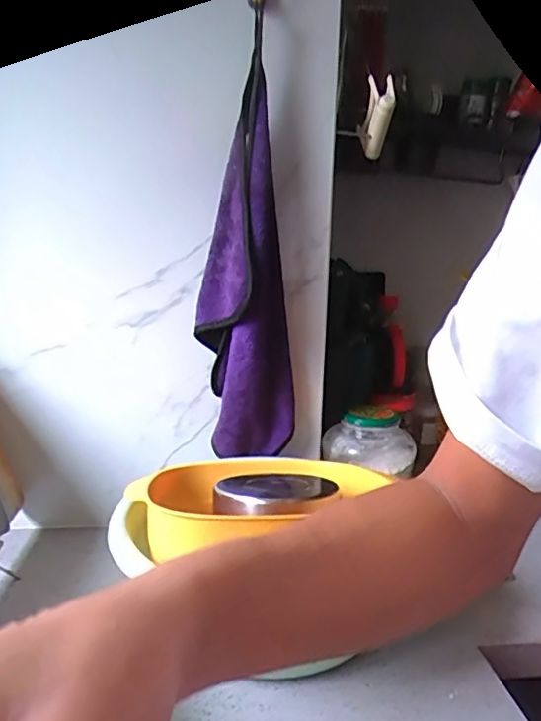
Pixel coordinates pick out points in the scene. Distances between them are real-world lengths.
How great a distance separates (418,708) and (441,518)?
0.785 ft

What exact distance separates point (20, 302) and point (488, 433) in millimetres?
477

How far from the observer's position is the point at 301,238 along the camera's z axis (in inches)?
27.84

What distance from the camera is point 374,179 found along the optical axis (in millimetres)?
1017

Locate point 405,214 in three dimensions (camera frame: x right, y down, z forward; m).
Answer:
(0.265, -0.286, 1.110)

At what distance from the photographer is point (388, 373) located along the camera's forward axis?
0.95 m

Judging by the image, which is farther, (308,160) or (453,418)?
(308,160)

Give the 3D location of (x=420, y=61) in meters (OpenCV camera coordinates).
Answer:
(0.240, -0.480, 0.909)

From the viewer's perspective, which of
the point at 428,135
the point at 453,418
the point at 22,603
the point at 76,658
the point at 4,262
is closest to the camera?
the point at 76,658

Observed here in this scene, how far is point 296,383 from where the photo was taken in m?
0.72

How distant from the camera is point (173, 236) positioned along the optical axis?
653 millimetres

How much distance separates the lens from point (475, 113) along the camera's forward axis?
96.2cm

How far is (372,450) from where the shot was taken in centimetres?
76.2

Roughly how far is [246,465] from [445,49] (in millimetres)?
752

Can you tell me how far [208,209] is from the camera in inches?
26.95

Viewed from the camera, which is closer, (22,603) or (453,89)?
(22,603)

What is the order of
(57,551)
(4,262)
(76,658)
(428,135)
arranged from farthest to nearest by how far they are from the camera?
(428,135) → (57,551) → (4,262) → (76,658)

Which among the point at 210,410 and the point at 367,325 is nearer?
the point at 210,410

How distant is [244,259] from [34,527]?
1.422 feet

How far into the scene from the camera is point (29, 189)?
37.8 cm

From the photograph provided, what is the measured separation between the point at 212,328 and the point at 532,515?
1.344 feet

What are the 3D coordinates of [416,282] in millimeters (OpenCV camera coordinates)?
(301, -160, 1167)

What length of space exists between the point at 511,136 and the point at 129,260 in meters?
0.69
